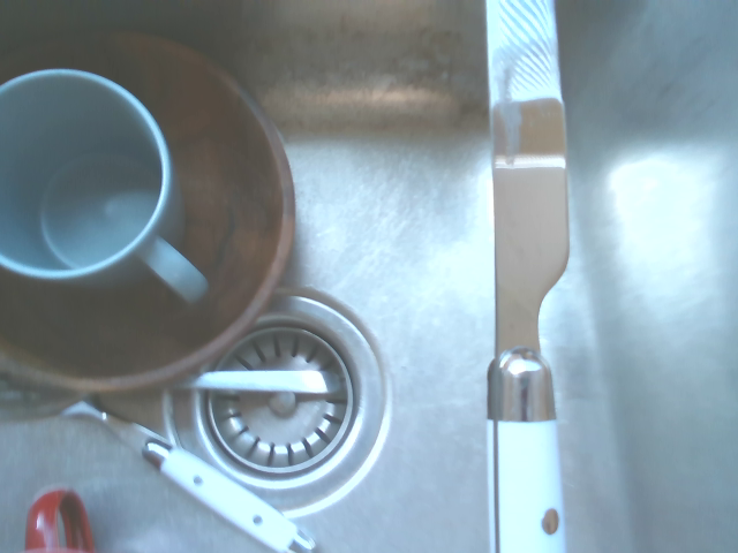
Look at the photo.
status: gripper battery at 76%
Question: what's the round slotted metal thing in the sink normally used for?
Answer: it lets water drain away while catching bits of food.

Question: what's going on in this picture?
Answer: a metal sink seen from above, holding a mug on a round brown dish, some white-handled cutlery and part of something red.

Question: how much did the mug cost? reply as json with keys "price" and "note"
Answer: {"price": null, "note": "can't tell the price from a photo"}

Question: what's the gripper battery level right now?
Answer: it's at 76%

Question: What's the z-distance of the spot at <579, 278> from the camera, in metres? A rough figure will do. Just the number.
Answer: 0.38

